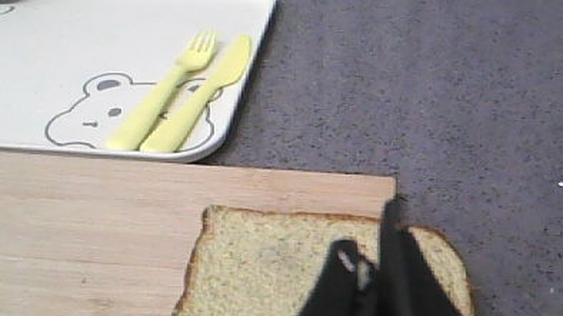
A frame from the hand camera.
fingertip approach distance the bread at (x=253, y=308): 0.185 metres
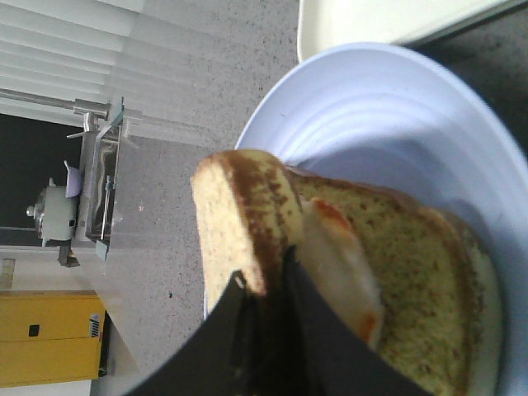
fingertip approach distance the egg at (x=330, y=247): 0.021 metres
